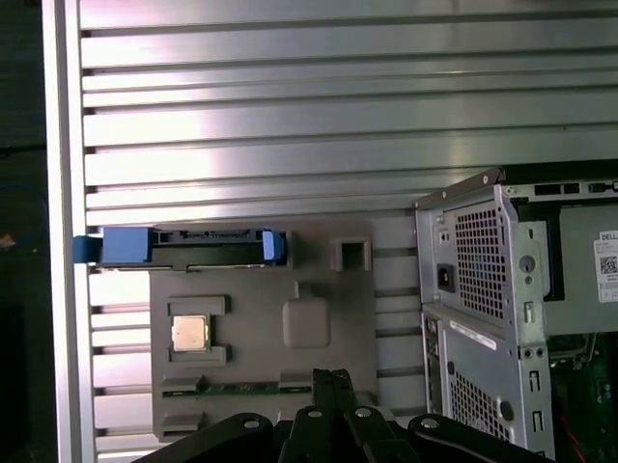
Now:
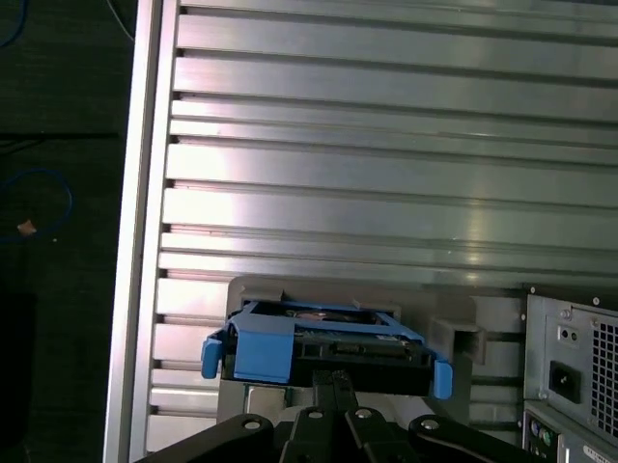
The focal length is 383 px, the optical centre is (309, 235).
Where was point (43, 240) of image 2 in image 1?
[24, 252]
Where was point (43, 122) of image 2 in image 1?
[10, 139]
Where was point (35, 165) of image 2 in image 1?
[7, 181]
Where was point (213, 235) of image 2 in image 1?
[135, 191]
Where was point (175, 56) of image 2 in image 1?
[81, 36]
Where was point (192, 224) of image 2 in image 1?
[115, 184]
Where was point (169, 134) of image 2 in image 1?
[83, 107]
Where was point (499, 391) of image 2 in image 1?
[402, 301]
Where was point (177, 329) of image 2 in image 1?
[109, 277]
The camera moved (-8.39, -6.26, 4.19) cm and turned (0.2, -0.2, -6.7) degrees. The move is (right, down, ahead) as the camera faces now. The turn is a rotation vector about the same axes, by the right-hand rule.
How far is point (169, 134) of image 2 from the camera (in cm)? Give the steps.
In image 1: (83, 107)
Lens distortion: small
Corrected for the turn = (83, 107) rotated by (-0.2, 0.2, 6.7) degrees = (101, 83)
Parallax in x = 101 - 169 = -68 px
Pixels from centre = 101 - 309 = -208 px
Depth = (focal length · move right - pixels from centre · move ahead) / parallax = (383 · (-8.39) - (-208) · 4.19) / (-68) = (-3213.37 - (-871.52)) / (-68) = -2341.85 / (-68) = 34.4 cm
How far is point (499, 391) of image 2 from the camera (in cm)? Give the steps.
In image 1: (402, 301)
Lens distortion: small
Corrected for the turn = (402, 301) rotated by (-0.2, 0.2, 6.7) degrees = (395, 313)
Parallax in x = 395 - 499 = -104 px
Pixels from centre = 395 - 309 = 86 px
Depth = (focal length · move right - pixels from centre · move ahead) / parallax = (383 · (-8.39) - 86 · 4.19) / (-104) = (-3213.37 - 360.34) / (-104) = -3573.71 / (-104) = 34.4 cm
